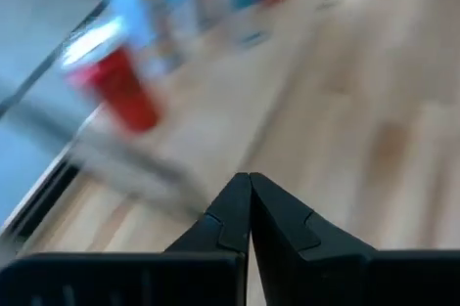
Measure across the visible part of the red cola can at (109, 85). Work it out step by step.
Actual size ≈ 11.0 cm
Edges: (86, 29), (127, 130)
Size in the image = √((127 - 86)² + (130 - 29)²) = 109 px
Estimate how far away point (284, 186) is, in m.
0.36
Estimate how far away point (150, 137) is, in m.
0.37
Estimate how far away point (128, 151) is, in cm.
36.5
